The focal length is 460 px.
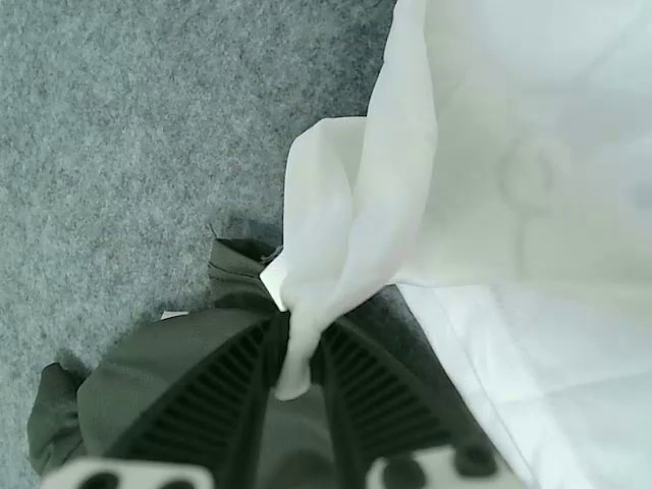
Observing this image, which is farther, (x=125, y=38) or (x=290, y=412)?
(x=125, y=38)

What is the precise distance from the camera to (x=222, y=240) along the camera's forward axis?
0.200 m

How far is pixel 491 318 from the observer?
16.1cm

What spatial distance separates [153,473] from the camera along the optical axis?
0.072 meters

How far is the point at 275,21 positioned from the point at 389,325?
129 millimetres

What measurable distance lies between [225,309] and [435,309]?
0.285 ft

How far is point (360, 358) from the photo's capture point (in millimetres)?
111

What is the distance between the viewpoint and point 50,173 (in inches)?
9.28

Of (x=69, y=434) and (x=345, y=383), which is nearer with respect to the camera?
(x=345, y=383)

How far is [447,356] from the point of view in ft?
0.546

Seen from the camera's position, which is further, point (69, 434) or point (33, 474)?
point (33, 474)

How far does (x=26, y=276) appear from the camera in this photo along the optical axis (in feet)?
0.821

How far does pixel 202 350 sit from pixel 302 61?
127 mm

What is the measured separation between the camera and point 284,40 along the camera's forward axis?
0.185 m

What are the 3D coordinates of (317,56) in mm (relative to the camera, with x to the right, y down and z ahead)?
(-3, -74, 181)

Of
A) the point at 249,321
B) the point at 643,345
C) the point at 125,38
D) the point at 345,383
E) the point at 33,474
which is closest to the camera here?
the point at 345,383

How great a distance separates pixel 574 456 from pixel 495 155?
10.4 centimetres

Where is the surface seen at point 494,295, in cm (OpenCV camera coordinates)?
(5.9, 1.8, 16.1)

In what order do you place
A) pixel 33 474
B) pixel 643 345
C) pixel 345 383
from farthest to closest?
pixel 33 474, pixel 643 345, pixel 345 383

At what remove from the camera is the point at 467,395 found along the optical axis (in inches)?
6.46

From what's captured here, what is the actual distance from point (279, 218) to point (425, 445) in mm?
128

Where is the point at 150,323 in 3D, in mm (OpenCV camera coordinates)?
(-81, 37, 215)

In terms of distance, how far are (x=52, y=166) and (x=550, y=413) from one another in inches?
9.76
